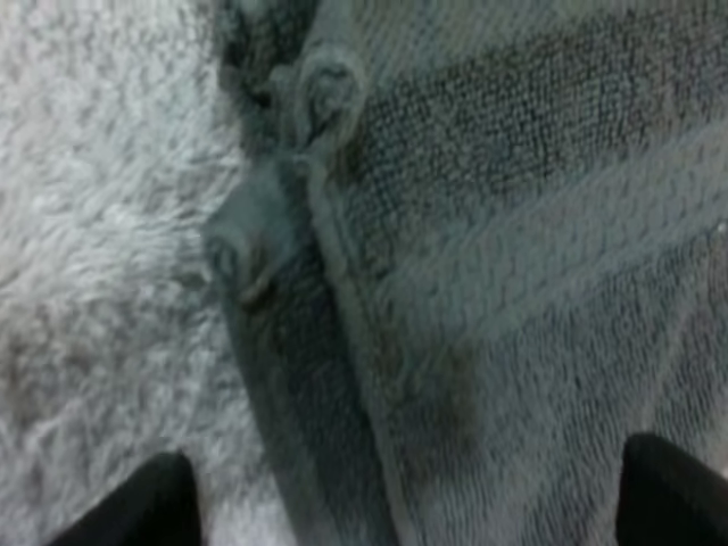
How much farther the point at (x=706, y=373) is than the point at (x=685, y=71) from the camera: 4 cm.
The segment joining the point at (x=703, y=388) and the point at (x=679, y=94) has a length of 9 cm.
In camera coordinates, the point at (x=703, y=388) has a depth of 21 cm.
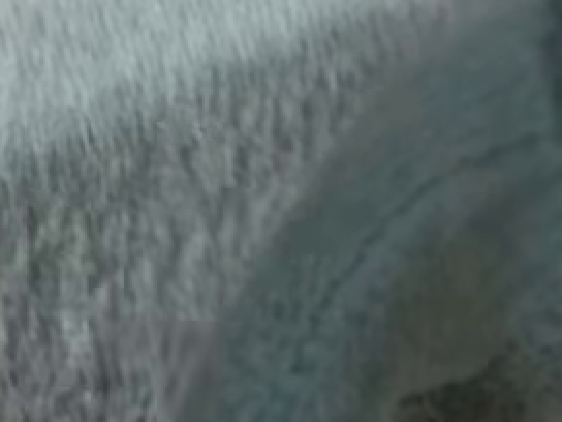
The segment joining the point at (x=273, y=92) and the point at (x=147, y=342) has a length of 5 cm.
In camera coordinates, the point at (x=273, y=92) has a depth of 24 cm.
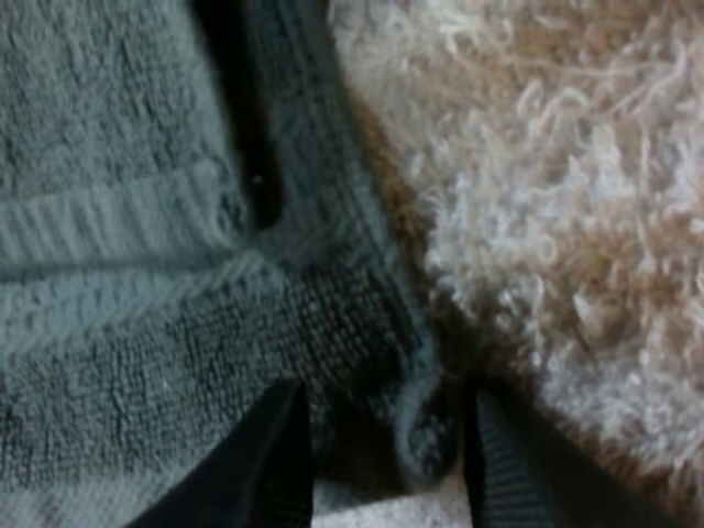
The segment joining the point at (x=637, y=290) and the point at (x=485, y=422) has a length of 3 cm.
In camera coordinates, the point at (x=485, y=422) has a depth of 10 cm.
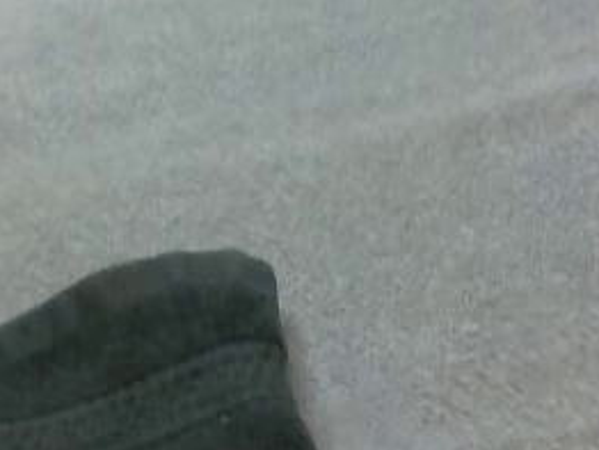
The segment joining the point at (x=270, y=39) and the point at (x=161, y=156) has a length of 8 cm.
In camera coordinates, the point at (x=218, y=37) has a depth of 61 cm.
